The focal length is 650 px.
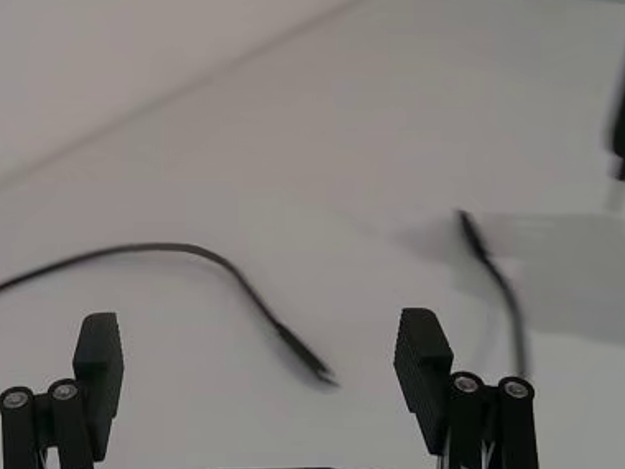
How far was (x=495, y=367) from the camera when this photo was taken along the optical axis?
308 mm

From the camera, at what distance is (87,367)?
150 mm

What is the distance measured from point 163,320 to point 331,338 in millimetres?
93

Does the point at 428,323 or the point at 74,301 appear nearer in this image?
the point at 428,323

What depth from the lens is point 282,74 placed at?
62.8cm

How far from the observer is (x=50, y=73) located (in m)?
0.486

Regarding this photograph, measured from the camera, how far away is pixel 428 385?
0.156 meters

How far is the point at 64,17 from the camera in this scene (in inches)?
19.00

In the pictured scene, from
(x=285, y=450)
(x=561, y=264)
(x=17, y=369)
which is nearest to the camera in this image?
(x=285, y=450)

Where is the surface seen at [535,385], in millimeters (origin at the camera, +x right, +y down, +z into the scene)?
(99, 68, 299)

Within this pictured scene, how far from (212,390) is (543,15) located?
564mm

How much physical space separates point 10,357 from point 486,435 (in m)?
0.275

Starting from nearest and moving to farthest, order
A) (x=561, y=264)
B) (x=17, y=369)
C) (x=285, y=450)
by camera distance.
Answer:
(x=285, y=450) → (x=17, y=369) → (x=561, y=264)

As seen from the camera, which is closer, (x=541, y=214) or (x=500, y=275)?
(x=500, y=275)

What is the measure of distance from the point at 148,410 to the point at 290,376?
0.227 feet

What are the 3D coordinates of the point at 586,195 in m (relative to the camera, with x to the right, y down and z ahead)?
(0.167, -0.024, 0.419)

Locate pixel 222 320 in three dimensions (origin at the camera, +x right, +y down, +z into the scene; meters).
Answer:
(-0.049, 0.046, 0.345)

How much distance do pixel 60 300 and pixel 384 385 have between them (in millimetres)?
197

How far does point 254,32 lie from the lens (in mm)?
652

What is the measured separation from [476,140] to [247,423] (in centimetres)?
29.2

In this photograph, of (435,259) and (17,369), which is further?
(435,259)

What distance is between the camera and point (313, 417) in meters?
0.288

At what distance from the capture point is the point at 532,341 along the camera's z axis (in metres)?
0.320
